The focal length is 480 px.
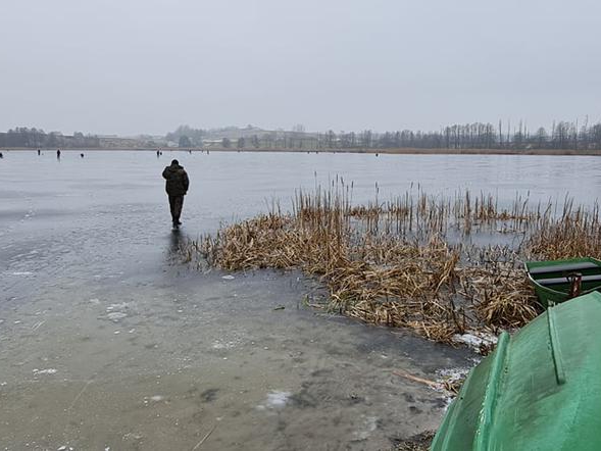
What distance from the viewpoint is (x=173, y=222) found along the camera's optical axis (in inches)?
501

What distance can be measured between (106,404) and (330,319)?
2955 millimetres

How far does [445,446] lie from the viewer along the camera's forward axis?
7.11 feet

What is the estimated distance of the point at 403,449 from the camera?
11.3 feet

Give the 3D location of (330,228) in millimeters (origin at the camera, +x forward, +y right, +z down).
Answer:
(10035, 612, 54)

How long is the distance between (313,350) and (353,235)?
6401 mm

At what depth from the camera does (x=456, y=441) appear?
2129 mm

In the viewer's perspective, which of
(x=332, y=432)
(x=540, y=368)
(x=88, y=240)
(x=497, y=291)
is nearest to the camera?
(x=540, y=368)

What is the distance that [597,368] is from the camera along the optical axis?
6.54 ft

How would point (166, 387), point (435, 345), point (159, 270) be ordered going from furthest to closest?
point (159, 270)
point (435, 345)
point (166, 387)

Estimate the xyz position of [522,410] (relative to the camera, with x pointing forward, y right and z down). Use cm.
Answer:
(197, 90, 75)

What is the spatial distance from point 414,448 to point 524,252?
766cm

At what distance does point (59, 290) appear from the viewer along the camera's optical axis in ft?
23.4

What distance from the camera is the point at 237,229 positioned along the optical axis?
10.9 meters

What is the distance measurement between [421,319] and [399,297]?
2.58ft

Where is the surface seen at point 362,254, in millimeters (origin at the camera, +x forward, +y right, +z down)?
(9070, 1163, 545)

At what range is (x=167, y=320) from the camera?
19.7 feet

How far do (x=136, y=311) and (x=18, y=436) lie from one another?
9.15 ft

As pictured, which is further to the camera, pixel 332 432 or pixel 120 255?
pixel 120 255

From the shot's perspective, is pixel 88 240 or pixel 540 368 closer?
pixel 540 368

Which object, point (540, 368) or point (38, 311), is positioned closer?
point (540, 368)

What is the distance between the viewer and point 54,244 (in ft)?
34.5

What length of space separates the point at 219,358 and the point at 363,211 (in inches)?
385
